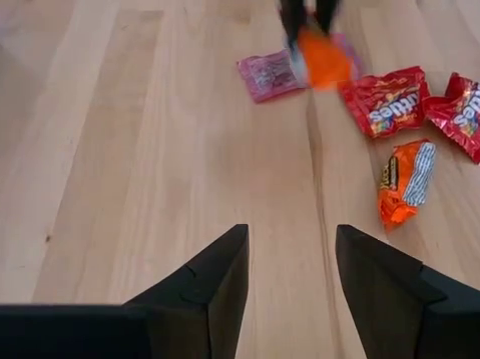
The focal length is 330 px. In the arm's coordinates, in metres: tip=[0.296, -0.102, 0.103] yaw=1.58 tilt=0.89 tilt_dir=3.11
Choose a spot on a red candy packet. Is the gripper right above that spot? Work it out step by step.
Red candy packet: at (462, 113)
Where the gripper would land: (278, 304)
Error right in the picture ≈ 0.154 m
Error up in the picture ≈ 0.147 m
Picture right, in the arm's axes = (cos(yaw), sin(yaw)) = (cos(1.58), sin(1.58)) = (-0.009, 1.000)
Picture up, in the arm's axes = (-sin(yaw), cos(yaw)) = (-1.000, -0.009)
Move = error right × picture right + error up × picture up = 0.154 × (-0.009, 1.000) + 0.147 × (-1.000, -0.009) = (-0.148, 0.153) m
New position = tip + move = (0.296, -0.102) + (-0.148, 0.153) = (0.148, 0.051) m
Length of the move = √((-0.148)² + 0.153²) = 0.213 m
Lined up (within 0.02 m)? 0.213 ≥ 0.02, so no
